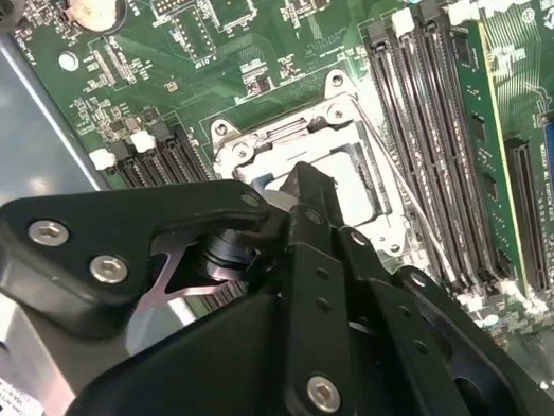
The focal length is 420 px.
1. In terms of distance to the camera, which is greater: the surface at 335,308 or the surface at 163,38? Answer in a sentence.
When the surface at 335,308 and the surface at 163,38 are compared by camera distance, the farther is the surface at 163,38.
2. What's the depth of the surface at 485,353 in this frame, in mm? Answer in a sentence.
Measured from the camera, the surface at 485,353 is 97 millimeters away.
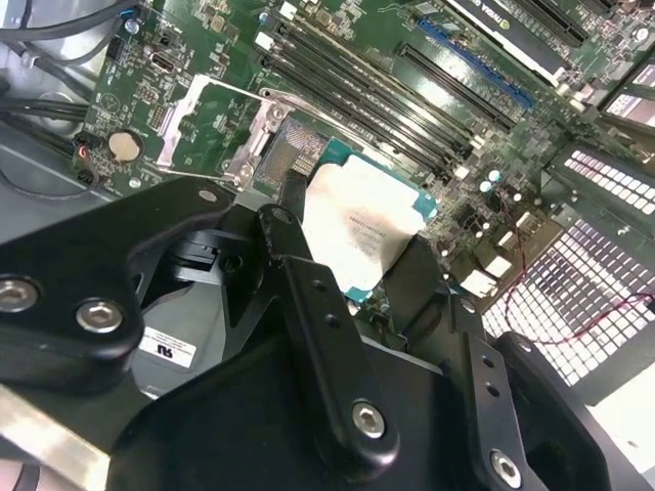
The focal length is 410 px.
3. In terms of distance to the camera, which is greater: the surface at 95,145 or the surface at 650,143? Answer in a sentence.
When the surface at 95,145 and the surface at 650,143 are compared by camera distance, the farther is the surface at 95,145.
4. What's the depth of the surface at 278,212 in this frame, in mm? Answer in a sentence.
Measured from the camera, the surface at 278,212 is 115 millimeters away.
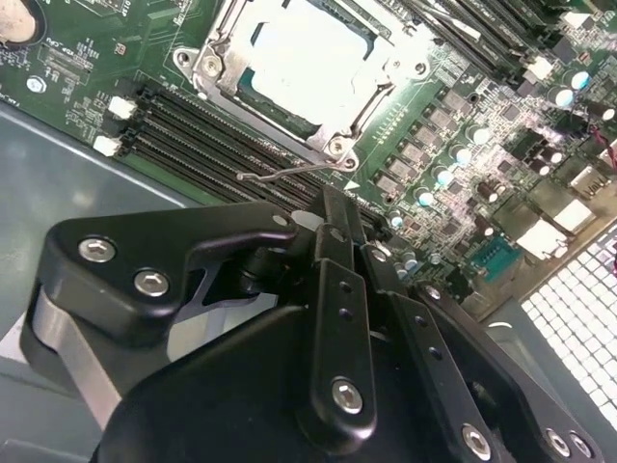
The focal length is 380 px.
5. In terms of distance to the camera, which is greater: the surface at 595,331 or the surface at 292,317? Answer in a sentence.
When the surface at 595,331 and the surface at 292,317 are compared by camera distance, the farther is the surface at 595,331.
6. What's the depth of the surface at 557,396 in this frame, in mm? Answer in a sentence.
Measured from the camera, the surface at 557,396 is 173 millimeters away.
